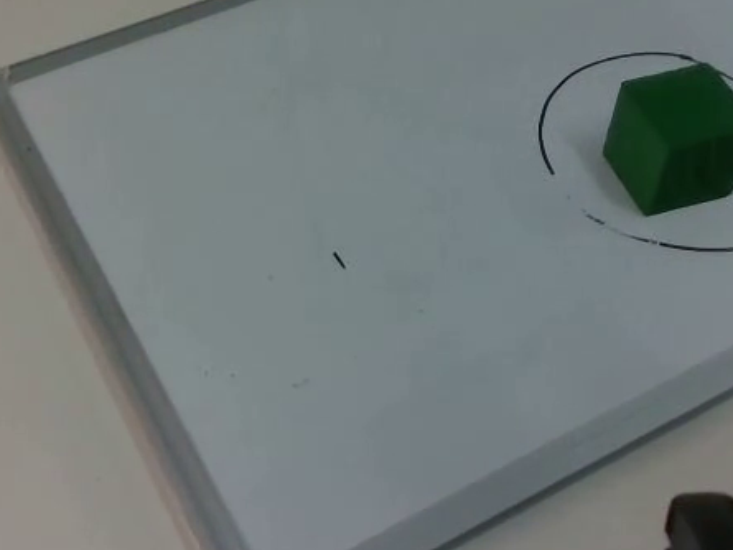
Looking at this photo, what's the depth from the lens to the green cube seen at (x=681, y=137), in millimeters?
~488 mm

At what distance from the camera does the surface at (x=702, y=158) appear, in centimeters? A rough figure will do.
~50 cm

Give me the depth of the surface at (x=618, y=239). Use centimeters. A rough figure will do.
~51 cm

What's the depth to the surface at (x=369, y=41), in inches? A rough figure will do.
~25 in

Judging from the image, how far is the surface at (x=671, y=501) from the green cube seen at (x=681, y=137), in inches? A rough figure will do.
~7 in

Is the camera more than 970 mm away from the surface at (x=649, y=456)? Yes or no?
no

